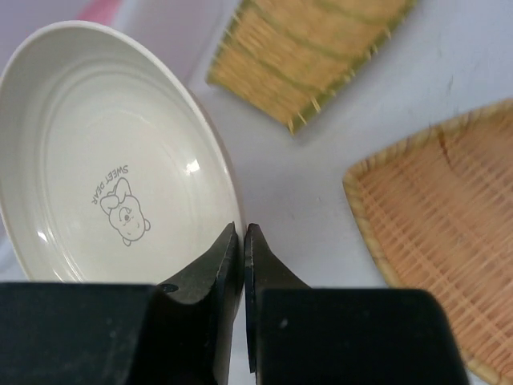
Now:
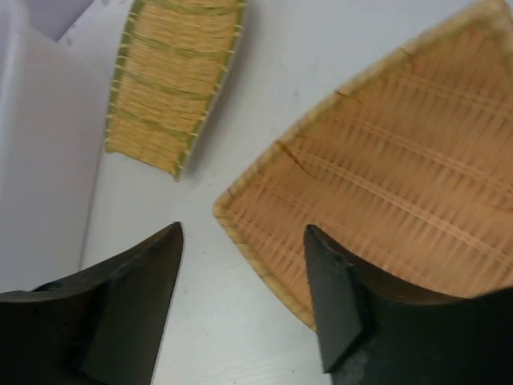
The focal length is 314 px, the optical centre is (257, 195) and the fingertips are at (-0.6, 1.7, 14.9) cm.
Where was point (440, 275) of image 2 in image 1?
out of view
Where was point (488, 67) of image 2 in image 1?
out of view
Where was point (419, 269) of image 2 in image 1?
out of view
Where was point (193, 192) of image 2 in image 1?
[296, 151]
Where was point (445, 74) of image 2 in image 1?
out of view
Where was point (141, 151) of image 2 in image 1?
[251, 93]
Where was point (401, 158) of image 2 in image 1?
out of view
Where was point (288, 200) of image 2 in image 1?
[421, 190]
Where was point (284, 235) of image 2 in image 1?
[407, 223]
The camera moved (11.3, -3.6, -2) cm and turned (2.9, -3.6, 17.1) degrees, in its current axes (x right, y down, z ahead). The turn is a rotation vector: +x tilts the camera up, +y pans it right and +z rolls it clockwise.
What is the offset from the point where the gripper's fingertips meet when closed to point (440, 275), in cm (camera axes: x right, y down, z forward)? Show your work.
In image 1: out of view, so can't triangulate
Depth ≈ 20.6 cm
Right of the camera ≈ 12.2 cm
Down from the camera ≈ 5.3 cm
Offset = (right, down, depth) − fingertips = (12.2, 5.3, 20.6) − (-0.6, 1.7, 14.9) = (12.8, 3.6, 5.7) cm
Between the fingers? no
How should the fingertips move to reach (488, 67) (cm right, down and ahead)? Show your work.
In image 1: out of view, so can't triangulate
Depth ≈ 17.3 cm
Right of the camera ≈ 12.9 cm
Down from the camera ≈ -7.2 cm
Offset = (right, down, depth) − fingertips = (12.9, -7.2, 17.3) − (-0.6, 1.7, 14.9) = (13.5, -8.9, 2.4) cm
Between the fingers? no
